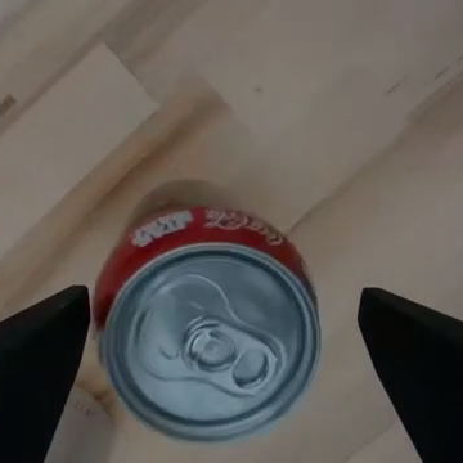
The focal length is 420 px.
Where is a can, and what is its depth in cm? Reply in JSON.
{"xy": [206, 317], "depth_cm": 10.6}
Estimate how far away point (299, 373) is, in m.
0.109
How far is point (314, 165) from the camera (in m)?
0.218
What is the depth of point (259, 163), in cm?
21.6
